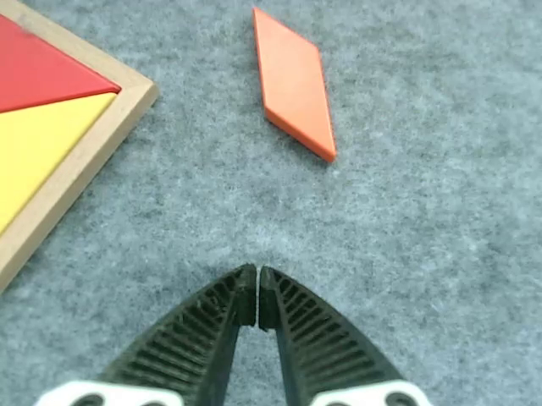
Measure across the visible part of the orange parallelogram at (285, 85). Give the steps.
True size ≈ 2.6 cm
Endpoints: (261, 89), (323, 79)
Apparent size = sqrt((323 - 261)^2 + (89 - 79)^2) = 63 px
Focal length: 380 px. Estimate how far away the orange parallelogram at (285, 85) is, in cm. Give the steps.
Depth = focal length * true size / apparent size = 380 * 2.6 / 63 = 15.7 cm
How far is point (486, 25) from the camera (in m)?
0.170
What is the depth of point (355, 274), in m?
0.142
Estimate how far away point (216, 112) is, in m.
0.162
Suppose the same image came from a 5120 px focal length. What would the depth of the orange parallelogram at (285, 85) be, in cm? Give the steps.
Depth = focal length * true size / apparent size = 5120 * 2.6 / 63 = 211.3 cm
